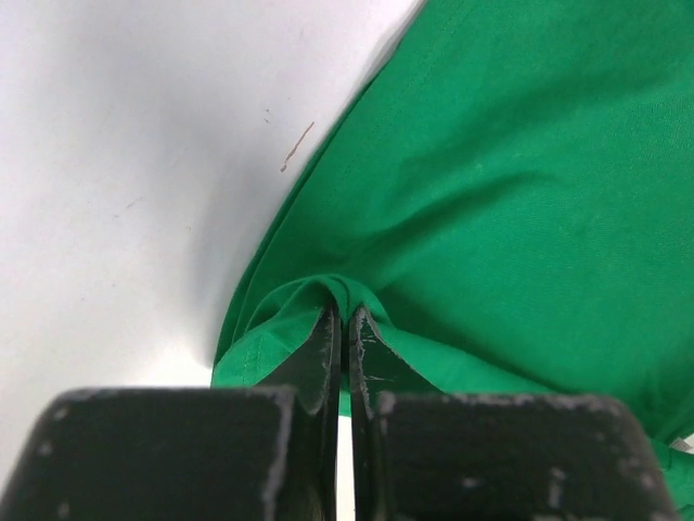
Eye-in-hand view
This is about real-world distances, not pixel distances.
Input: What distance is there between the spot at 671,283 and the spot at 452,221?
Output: about 8.8 in
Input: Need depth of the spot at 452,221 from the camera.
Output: about 8.8 in
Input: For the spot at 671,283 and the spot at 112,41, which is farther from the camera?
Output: the spot at 671,283
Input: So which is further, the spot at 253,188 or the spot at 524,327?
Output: the spot at 524,327
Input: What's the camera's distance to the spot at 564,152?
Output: about 9.3 in
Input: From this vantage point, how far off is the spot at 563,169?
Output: about 9.5 in
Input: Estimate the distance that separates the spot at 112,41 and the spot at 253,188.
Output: about 2.8 in
